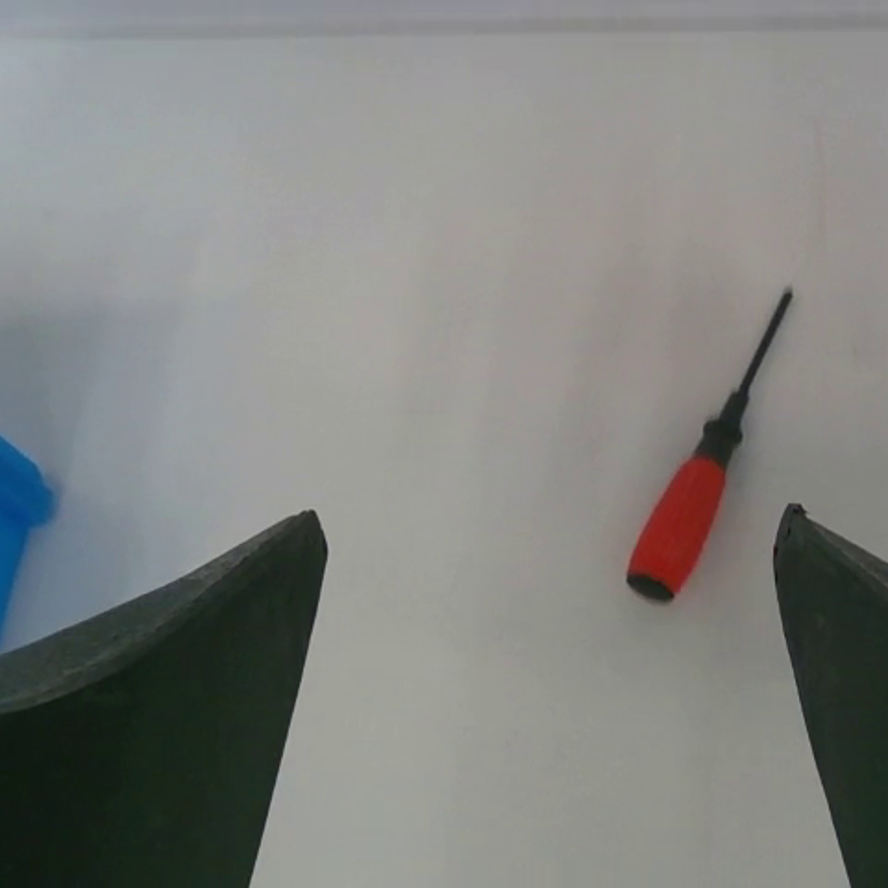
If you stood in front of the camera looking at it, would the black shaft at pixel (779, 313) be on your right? no
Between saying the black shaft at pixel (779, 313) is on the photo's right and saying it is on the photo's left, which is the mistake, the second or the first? the second
